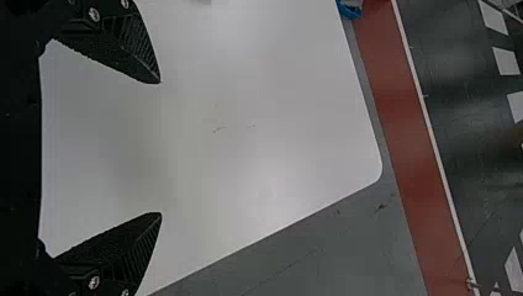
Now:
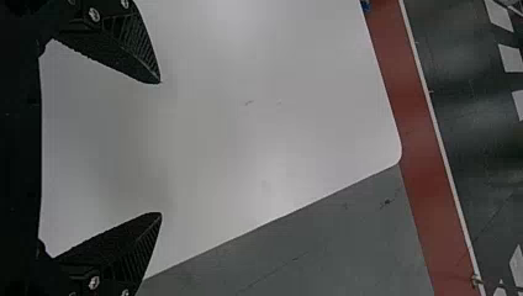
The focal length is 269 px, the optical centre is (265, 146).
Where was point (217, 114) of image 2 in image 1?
[185, 143]
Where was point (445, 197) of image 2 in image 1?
[440, 201]
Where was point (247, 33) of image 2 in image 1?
[219, 59]
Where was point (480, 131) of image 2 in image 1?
[475, 134]
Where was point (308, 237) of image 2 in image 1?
[301, 244]
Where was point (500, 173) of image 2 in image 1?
[495, 176]
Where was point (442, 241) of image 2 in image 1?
[436, 245]
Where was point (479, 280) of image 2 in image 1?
[474, 284]
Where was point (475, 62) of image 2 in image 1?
[470, 65]
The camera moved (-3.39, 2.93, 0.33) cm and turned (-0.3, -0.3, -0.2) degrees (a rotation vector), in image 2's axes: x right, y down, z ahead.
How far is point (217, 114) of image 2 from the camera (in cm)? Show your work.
In image 1: (185, 143)
Lens distortion: small
Without the rotation = (185, 143) rotated by (0.3, 0.3, 0.2) degrees = (187, 141)
Shift in x = 187 − 217 = -30 px
Pixels from centre = 187 − 265 = -78 px
Depth = (focal length × move right − pixels from centre × move ahead) / shift = (269 × (-3.39) − (-78) × 0.33) / (-30) = (-911.91 − (-25.74)) / (-30) = -886.17 / (-30) = 29.5 cm
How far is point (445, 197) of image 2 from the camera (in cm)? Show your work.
In image 1: (440, 201)
Lens distortion: small
Without the rotation = (440, 201) rotated by (0.3, 0.3, 0.2) degrees = (442, 200)
Shift in x = 442 − 445 = -3 px, too small to triangulate
Estimated depth ≈ 241.1 cm
